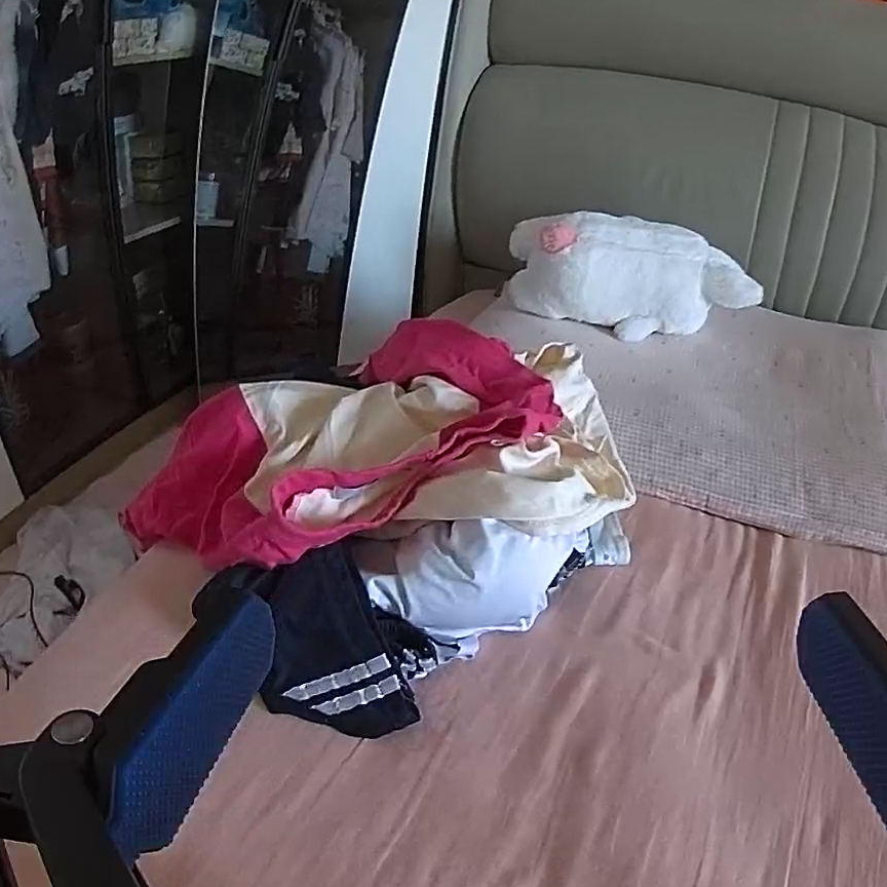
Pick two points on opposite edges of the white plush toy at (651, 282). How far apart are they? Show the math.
Real size ≈ 33.4 cm
Edge pixels: (513, 256), (756, 303)
Apparent size = √((756 − 513)² + (303 − 256)²) = 248 px
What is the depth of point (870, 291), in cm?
83.6
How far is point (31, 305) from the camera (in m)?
0.896
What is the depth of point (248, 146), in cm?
131.6
